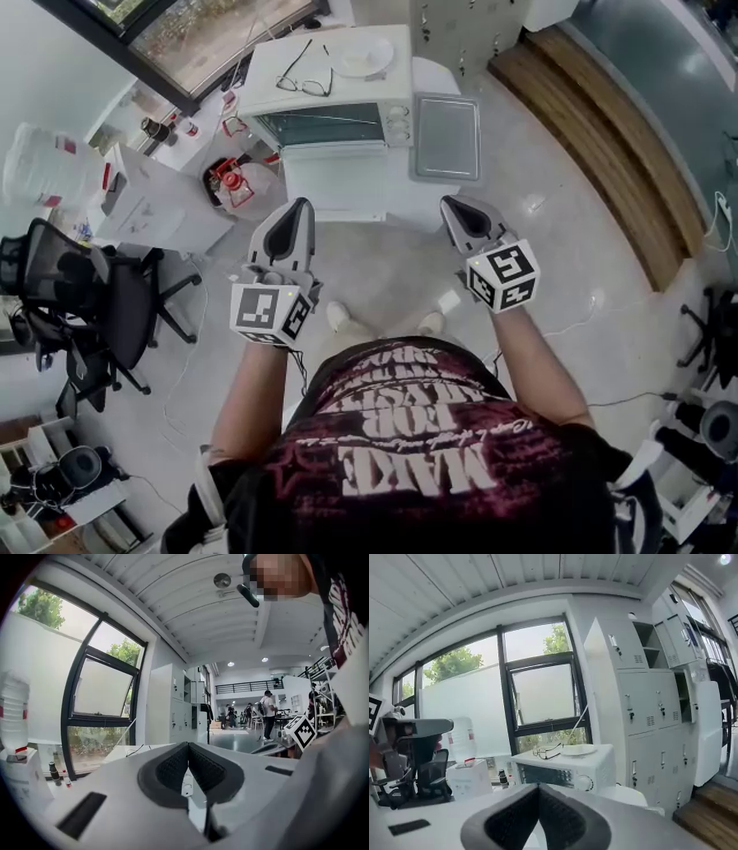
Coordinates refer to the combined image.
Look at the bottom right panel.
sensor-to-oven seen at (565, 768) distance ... 36 cm
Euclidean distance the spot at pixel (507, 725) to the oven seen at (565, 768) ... 116 cm
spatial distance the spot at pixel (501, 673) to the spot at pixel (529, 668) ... 36 cm
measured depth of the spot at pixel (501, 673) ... 146 cm
